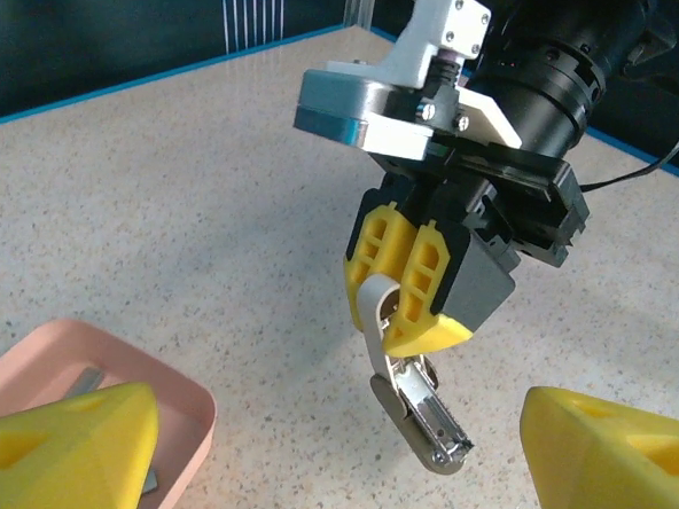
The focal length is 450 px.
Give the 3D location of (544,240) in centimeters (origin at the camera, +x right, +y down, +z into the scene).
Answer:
(8.9, -0.6, 19.5)

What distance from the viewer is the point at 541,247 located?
196mm

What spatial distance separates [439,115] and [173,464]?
24.5 centimetres

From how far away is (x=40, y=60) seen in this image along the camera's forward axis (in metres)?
0.506

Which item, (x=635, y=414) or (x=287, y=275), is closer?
(x=635, y=414)

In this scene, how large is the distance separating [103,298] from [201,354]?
0.093 metres

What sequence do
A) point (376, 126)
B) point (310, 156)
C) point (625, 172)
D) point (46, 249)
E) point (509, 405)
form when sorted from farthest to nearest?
point (625, 172) → point (310, 156) → point (46, 249) → point (509, 405) → point (376, 126)

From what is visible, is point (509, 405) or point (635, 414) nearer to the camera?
point (635, 414)

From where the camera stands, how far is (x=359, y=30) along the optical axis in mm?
786

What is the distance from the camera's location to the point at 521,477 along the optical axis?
0.944 ft

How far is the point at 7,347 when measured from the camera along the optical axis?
30.2cm

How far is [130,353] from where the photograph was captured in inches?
10.69

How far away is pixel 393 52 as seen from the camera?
0.459 ft

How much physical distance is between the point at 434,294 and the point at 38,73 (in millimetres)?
563

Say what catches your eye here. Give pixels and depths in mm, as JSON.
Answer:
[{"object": "stapler", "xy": [429, 419], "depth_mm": 237}]

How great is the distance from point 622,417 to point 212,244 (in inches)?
13.97

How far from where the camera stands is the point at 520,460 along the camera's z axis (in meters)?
0.295

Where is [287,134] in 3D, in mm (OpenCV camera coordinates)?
(-62, -142, 524)
